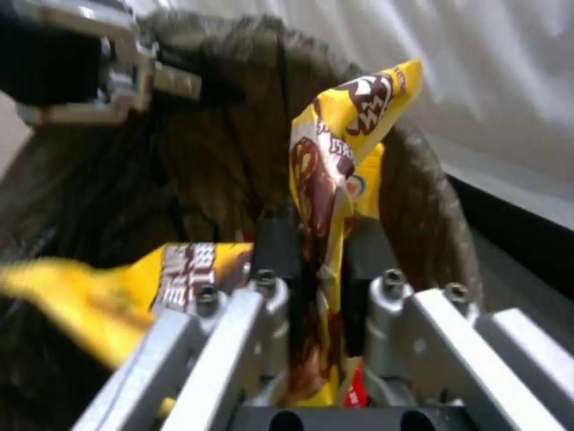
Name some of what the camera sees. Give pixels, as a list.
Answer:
- snack wrapper [335,155]

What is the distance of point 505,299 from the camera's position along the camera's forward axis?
36.8 cm

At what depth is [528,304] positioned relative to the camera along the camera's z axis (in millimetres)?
356

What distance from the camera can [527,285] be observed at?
0.362m
